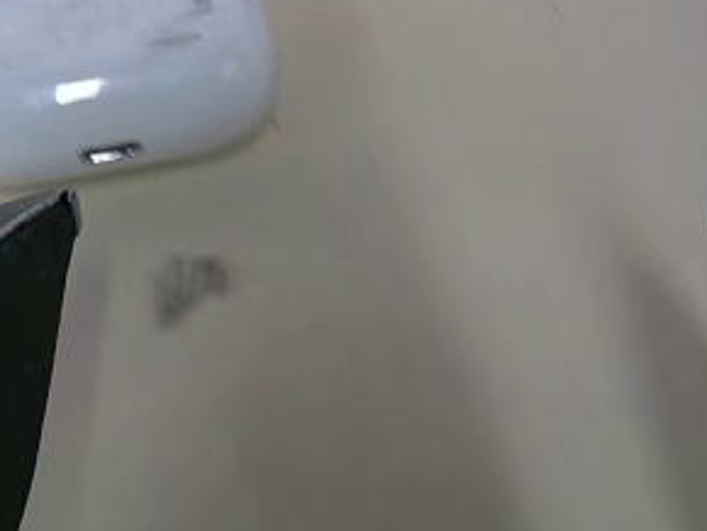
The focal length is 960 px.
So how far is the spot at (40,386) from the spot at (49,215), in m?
That's roughly 0.017 m.
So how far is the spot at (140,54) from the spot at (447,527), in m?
That's roughly 0.073 m.
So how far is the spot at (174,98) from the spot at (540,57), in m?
That's roughly 0.057 m.
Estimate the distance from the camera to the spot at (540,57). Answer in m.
It's about 0.146 m away.
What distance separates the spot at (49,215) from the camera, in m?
The depth is 0.094 m.
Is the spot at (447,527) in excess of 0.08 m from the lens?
yes
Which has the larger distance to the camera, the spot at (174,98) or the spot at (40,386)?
The spot at (174,98), it's more distant.
